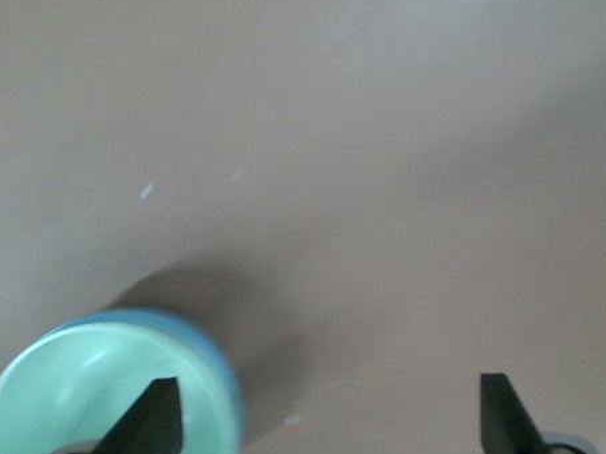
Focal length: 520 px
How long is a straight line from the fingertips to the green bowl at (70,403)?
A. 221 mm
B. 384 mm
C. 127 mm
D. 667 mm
A
